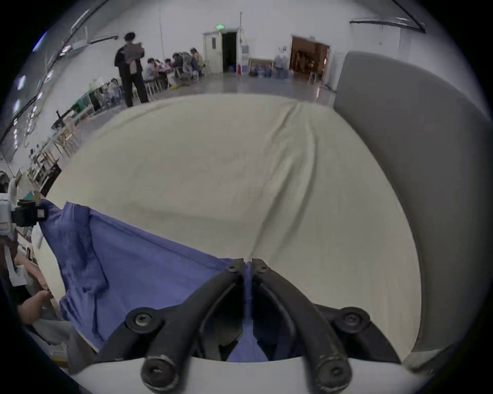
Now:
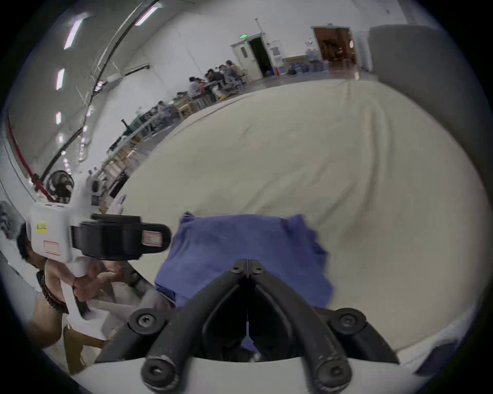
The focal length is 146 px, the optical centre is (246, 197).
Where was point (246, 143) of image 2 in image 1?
[129, 192]
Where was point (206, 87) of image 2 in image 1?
[161, 72]
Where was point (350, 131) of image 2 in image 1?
[240, 202]
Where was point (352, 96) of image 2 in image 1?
[285, 129]
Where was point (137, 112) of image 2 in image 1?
[90, 85]
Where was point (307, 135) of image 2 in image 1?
[186, 199]
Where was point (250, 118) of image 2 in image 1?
[153, 145]
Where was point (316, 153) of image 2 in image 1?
[181, 237]
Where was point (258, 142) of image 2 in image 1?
[138, 196]
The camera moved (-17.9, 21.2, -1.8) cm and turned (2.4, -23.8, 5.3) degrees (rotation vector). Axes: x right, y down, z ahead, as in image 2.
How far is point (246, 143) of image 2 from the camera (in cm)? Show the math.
Match in image 1: (129, 192)
Lens distortion: too large to triangulate
Depth by eye ≈ 47.7 cm
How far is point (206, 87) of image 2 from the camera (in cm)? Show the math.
Match in image 1: (161, 72)
Lens distortion: too large to triangulate
Depth by eye ≈ 388.2 cm
